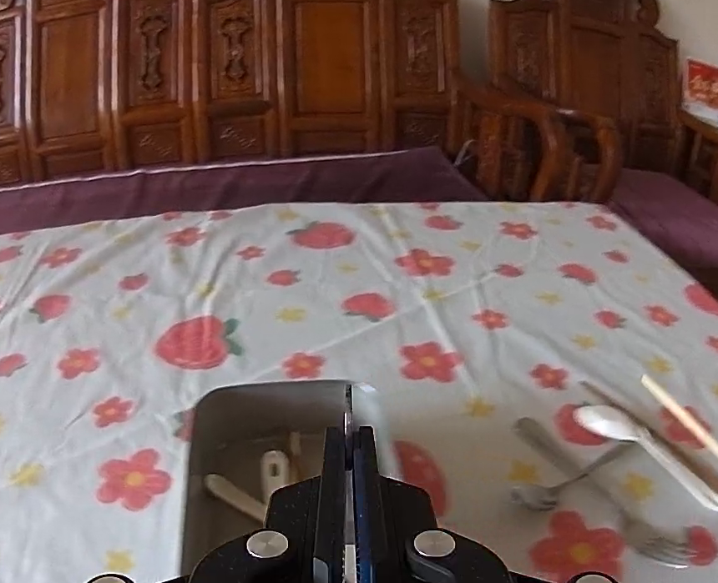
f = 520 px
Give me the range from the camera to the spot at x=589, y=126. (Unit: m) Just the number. 0.895
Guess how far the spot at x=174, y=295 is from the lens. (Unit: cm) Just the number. 51.6
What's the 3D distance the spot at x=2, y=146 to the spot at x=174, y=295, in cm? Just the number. 109.1
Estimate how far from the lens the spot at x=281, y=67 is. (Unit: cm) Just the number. 121.7
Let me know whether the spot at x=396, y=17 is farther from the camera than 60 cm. Yes.
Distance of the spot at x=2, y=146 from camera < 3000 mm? Yes.
